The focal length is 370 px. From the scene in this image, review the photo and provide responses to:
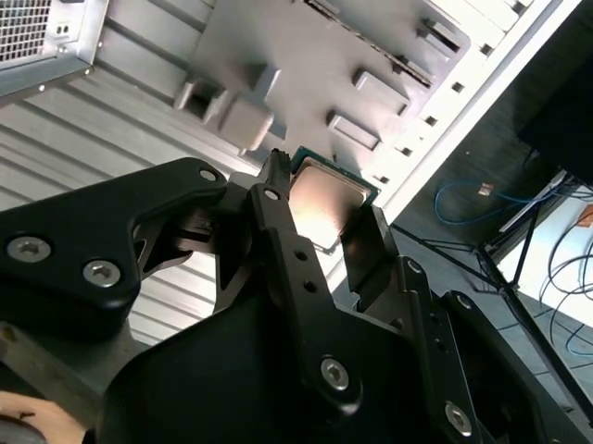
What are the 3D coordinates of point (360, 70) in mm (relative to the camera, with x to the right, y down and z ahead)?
(63, -142, 350)

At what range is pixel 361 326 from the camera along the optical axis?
0.09 meters

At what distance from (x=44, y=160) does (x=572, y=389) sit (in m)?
1.22

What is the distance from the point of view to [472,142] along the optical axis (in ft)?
4.18

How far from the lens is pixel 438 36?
31.7 cm

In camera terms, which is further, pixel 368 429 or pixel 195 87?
pixel 195 87

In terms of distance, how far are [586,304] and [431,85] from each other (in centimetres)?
165.2

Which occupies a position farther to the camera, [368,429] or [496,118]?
[496,118]

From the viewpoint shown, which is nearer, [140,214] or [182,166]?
[140,214]

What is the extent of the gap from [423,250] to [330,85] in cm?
130.7

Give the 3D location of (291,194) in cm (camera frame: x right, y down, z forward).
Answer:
(-0.2, -1.0, 14.8)

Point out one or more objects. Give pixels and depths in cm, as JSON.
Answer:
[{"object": "cpu", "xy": [327, 199], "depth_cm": 14.9}, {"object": "plate", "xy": [306, 55], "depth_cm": 34.4}]

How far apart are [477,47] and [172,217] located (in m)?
0.36

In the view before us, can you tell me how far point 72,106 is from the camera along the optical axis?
14.98 inches

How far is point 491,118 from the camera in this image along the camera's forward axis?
4.017 feet

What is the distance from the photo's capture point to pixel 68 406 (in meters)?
0.07

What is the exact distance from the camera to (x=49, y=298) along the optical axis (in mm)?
60

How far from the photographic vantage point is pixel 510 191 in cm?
137.6
